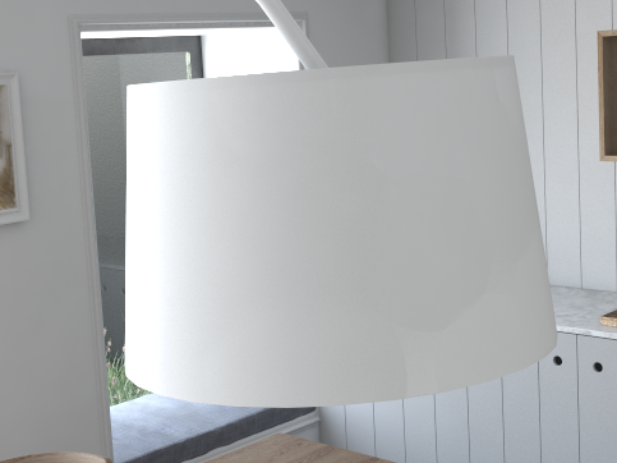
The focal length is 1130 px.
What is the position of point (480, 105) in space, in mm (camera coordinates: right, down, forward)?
(156, -114, 1023)

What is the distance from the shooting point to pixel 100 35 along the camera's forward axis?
4130 millimetres

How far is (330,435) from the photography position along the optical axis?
4.69 metres

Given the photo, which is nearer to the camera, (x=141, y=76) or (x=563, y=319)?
(x=563, y=319)

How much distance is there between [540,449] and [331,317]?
10.5 feet

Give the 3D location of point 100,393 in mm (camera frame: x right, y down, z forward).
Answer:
(-712, 554, 3889)

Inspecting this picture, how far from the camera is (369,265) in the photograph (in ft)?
3.19

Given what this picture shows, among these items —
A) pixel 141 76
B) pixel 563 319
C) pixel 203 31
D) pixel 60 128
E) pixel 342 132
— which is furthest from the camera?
pixel 141 76

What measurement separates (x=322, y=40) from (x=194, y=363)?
369 centimetres

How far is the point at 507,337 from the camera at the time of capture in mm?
1031

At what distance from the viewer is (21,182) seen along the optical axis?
3585 mm

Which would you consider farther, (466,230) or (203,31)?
(203,31)

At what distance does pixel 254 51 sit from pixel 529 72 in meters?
1.13

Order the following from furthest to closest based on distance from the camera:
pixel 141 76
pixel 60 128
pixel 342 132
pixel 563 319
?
pixel 141 76, pixel 563 319, pixel 60 128, pixel 342 132

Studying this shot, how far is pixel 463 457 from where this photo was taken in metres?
4.22

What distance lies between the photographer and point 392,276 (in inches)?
38.4

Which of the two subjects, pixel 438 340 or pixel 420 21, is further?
pixel 420 21

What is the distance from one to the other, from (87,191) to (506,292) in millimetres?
2911

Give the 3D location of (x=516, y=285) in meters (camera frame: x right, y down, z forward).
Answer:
(0.19, 0.05, 1.05)

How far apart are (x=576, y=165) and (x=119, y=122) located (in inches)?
72.4

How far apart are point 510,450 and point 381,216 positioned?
3266mm

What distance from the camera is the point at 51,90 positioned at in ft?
12.0

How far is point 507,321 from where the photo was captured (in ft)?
3.39
